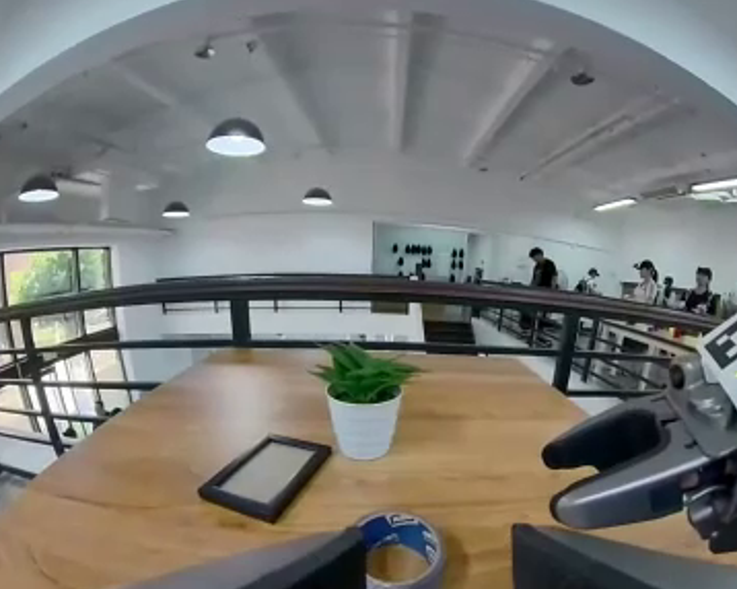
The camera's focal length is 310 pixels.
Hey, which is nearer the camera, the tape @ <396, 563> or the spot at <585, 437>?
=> Going with the spot at <585, 437>.
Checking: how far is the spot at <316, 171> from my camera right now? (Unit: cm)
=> I'd estimate 581.2 cm.
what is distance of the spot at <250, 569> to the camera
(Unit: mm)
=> 53 mm from the camera.
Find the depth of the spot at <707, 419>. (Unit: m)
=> Looks like 0.108 m.
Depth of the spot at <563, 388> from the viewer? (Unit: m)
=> It's about 1.073 m away.
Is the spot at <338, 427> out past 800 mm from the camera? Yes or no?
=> No
